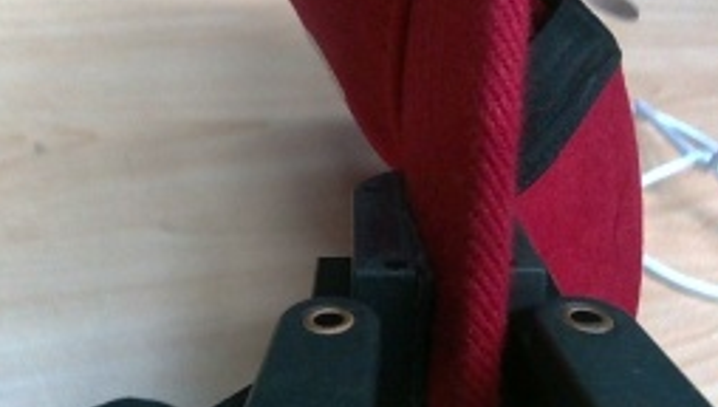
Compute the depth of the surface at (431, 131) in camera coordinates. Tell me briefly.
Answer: The estimated depth of the surface at (431, 131) from the camera is 9.1 cm.
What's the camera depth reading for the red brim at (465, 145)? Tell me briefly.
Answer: From where the picture was taken, the red brim at (465, 145) is about 8.1 cm away.
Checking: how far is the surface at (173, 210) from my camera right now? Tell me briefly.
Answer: From the viewpoint of this photo, the surface at (173, 210) is 23.0 cm away.
